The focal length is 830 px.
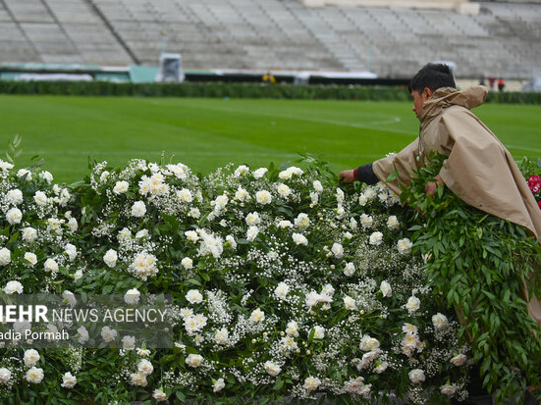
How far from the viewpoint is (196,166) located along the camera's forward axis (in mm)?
12143

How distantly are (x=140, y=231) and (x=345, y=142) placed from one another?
12.7 meters

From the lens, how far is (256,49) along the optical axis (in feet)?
182

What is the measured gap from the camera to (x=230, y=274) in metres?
4.79

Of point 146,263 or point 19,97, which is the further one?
point 19,97

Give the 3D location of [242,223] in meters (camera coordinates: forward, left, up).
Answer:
(5.12, 0.18, -0.13)

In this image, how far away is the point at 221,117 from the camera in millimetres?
23717

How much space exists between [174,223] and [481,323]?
182 centimetres

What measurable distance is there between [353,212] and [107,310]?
1770 mm

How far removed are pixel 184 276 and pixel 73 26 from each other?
5297 cm

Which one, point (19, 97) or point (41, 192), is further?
point (19, 97)

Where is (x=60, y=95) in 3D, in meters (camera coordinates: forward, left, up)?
(34.98, 8.90, 4.53)

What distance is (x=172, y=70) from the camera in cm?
4693

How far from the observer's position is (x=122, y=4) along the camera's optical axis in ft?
193

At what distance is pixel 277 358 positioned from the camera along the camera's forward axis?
14.8 ft

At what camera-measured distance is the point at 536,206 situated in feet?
14.6

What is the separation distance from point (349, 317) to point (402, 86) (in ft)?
139

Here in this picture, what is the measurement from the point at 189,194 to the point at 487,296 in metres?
1.86

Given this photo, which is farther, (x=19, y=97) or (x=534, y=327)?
(x=19, y=97)

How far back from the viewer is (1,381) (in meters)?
4.16

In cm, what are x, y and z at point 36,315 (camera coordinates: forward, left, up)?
(442, 125, -60)
